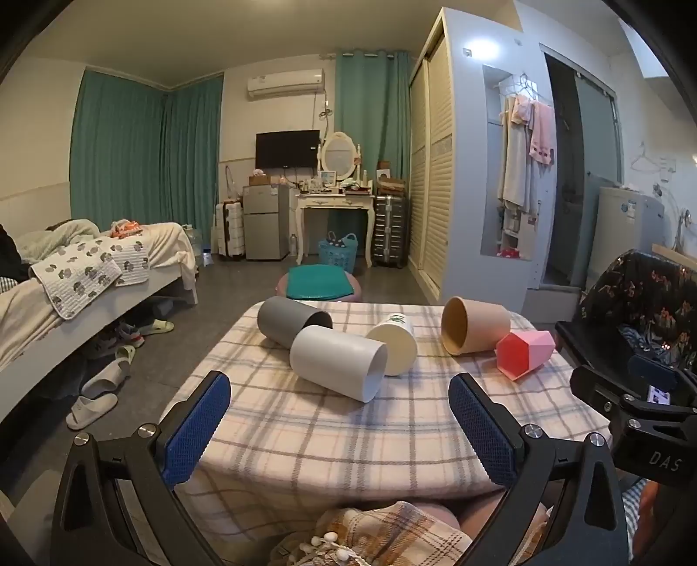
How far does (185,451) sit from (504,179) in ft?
5.35

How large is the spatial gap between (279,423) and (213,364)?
0.490ft

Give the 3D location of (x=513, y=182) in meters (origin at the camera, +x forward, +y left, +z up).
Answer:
(1.124, -0.946, 0.627)

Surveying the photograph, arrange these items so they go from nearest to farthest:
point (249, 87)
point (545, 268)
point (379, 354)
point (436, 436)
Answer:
point (436, 436) → point (379, 354) → point (545, 268) → point (249, 87)

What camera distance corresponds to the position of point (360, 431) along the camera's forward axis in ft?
0.82

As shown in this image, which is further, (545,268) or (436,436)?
(545,268)

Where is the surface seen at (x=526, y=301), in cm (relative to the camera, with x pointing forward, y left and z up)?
(144.9, -123.5, -2.2)

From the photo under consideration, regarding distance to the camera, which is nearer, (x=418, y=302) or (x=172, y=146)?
(x=418, y=302)

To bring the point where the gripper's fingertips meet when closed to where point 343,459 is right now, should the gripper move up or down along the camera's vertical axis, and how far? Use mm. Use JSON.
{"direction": "down", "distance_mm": 115}

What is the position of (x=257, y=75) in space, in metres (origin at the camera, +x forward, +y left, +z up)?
(2.242, 0.955, 2.639)

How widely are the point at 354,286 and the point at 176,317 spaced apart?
4.436 feet

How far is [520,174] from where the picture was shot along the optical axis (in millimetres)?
1088

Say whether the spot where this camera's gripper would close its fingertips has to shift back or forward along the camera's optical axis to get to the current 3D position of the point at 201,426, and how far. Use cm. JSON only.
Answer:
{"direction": "back", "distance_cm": 5.2}

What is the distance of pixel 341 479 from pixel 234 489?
11.1 cm

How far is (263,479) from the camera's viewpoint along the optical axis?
19.5 cm

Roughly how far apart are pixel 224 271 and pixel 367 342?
8.181ft

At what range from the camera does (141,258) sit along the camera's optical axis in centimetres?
111.1

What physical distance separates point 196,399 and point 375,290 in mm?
2008

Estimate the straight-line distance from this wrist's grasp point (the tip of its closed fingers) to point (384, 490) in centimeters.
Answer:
14.8

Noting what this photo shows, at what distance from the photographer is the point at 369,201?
2.38 meters

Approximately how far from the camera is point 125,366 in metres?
0.91

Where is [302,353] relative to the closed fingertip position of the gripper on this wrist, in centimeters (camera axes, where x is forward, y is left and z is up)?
(16.8, 4.1, -2.7)

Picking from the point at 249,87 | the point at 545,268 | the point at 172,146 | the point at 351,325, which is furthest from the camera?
the point at 172,146

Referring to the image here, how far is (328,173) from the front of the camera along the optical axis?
8.463 feet

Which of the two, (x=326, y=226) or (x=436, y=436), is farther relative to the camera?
(x=326, y=226)

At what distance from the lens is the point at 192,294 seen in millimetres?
1668

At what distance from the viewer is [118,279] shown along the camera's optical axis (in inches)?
37.19
